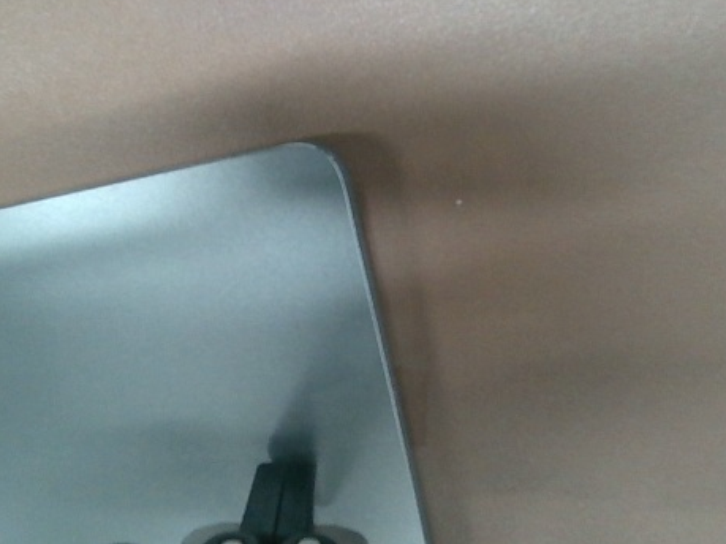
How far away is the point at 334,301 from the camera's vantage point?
0.467 feet

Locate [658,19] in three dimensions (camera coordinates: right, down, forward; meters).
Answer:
(0.057, -0.048, 0.120)

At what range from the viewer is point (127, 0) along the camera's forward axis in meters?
0.14

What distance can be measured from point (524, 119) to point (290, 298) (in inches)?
2.55

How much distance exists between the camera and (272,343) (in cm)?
14.9

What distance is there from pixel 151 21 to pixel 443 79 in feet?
0.22

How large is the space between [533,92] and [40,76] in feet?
0.38

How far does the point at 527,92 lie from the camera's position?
0.13 m

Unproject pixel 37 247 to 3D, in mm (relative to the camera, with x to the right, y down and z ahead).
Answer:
(-83, -6, 150)

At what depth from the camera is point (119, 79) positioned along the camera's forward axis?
0.465 feet

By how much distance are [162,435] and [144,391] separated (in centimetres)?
1.4

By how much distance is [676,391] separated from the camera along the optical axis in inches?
5.70

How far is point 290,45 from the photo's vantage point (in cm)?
13.3

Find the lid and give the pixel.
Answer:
[105, 326]

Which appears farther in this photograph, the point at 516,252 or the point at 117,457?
the point at 117,457

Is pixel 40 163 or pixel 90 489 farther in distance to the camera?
pixel 90 489

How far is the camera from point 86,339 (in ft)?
0.52

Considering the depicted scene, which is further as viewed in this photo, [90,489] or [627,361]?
[90,489]
